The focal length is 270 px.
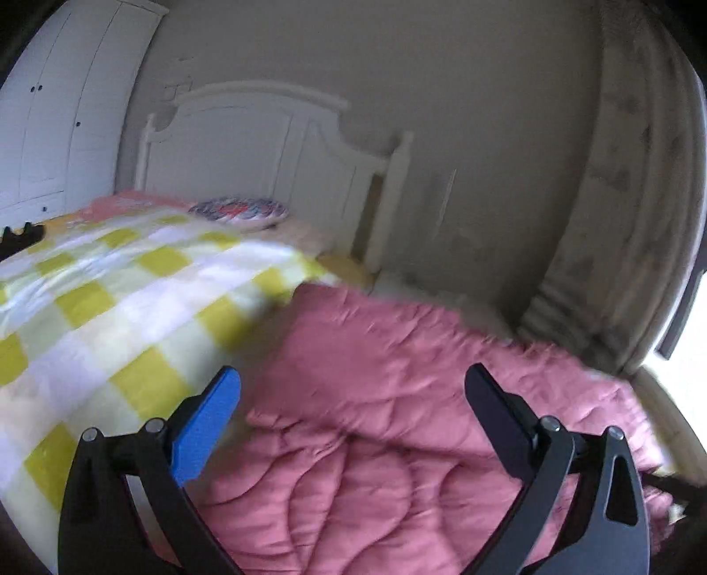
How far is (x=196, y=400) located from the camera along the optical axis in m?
0.077

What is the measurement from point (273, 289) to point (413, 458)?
273 millimetres

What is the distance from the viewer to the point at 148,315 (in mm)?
202

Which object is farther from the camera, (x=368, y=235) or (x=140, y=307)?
(x=368, y=235)

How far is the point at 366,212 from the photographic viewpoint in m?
1.103

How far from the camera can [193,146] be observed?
3.635 ft

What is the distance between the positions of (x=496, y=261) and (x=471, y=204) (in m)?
0.275

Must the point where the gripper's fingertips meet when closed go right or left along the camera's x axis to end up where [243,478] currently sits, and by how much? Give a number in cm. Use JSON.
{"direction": "left", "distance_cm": 6.2}

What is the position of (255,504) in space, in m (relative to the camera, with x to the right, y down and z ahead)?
(-0.053, 0.113, 0.104)

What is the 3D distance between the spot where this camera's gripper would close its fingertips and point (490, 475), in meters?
0.142

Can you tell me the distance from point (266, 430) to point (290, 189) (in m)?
1.128

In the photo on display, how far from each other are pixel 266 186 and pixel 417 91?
793 mm

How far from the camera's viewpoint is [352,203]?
3.614 ft

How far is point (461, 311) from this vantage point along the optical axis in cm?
96.0

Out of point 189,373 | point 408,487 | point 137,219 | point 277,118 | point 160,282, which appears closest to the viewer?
point 408,487

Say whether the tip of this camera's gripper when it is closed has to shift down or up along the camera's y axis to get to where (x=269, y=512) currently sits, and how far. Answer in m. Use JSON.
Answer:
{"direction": "down", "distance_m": 0.082}

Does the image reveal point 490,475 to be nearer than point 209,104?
Yes

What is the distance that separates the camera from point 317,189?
1.101 metres

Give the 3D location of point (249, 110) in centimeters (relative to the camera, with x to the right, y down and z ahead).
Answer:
(-49.3, -85.5, 101.2)

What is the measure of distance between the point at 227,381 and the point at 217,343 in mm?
174

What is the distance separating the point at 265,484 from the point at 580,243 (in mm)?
1056

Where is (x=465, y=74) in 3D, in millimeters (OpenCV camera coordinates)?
(480, -928, 813)

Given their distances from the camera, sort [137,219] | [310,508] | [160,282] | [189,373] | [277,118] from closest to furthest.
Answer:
1. [310,508]
2. [189,373]
3. [160,282]
4. [137,219]
5. [277,118]

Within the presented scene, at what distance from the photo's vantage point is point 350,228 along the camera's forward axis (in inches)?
44.83

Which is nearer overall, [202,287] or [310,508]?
[310,508]

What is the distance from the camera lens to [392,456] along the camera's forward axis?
0.511ft

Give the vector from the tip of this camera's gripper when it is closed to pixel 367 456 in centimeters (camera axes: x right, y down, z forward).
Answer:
(0.9, 7.2, 2.2)
